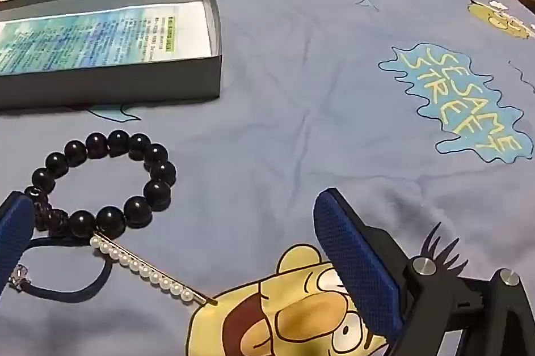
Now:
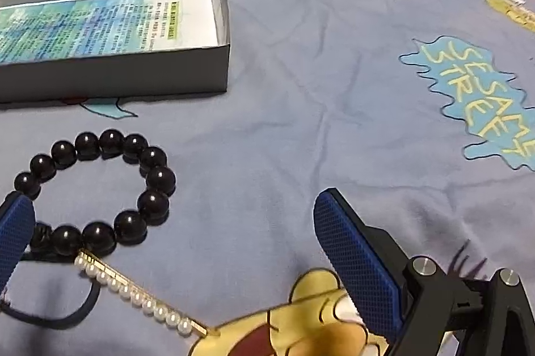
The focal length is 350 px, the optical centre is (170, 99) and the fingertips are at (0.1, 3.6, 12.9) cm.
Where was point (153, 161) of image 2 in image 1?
[156, 157]
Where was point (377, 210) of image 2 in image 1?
[356, 198]
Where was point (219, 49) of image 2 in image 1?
[212, 59]
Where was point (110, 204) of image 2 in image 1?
[118, 194]
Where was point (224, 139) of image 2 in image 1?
[218, 138]
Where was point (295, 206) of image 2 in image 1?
[281, 195]
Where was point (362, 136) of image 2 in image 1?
[341, 135]
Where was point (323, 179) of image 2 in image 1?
[305, 172]
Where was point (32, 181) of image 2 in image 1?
[48, 176]
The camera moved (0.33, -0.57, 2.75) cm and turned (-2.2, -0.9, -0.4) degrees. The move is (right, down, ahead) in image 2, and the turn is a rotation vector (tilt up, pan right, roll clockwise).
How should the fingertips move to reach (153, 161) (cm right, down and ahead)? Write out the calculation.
Same point in image 1: (156, 157)
Lens distortion: small
Without the rotation = (156, 157) rotated by (2.2, 0.9, 0.4) degrees = (161, 143)
Disparity in y = 143 - 161 = -18 px
Pixels from centre = 143 - 99 = 44 px
Depth = (focal length * move down - pixels from centre * move ahead) / disparity = (350 * (-0.57) - 44 * 2.75) / (-18) = (-199.5 - 121) / (-18) = -320.5 / (-18) = 17.8 cm
Right of the camera = (x - centre x) * depth / focal length = (153 - 170) * 17.8 / 350 = -0.9 cm
Down from the camera = (y - centre y) * depth / focal length = (161 - 99) * 17.8 / 350 = 3.2 cm
From the fingertips = (right, down, depth) - fingertips = (-0.9, 3.2, 17.8) - (0.1, 3.6, 12.9) = (-1.0, -0.4, 4.9) cm
Between the fingers? no
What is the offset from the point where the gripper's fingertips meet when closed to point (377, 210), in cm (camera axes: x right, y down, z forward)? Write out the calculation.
Same point in image 1: (356, 198)
Lens distortion: too large to triangulate
Depth: about 13.7 cm
Right of the camera: about 9.7 cm
Down from the camera: about 5.2 cm
From the fingertips = (right, down, depth) - fingertips = (9.7, 5.2, 13.7) - (0.1, 3.6, 12.9) = (9.6, 1.6, 0.8) cm
Between the fingers? no
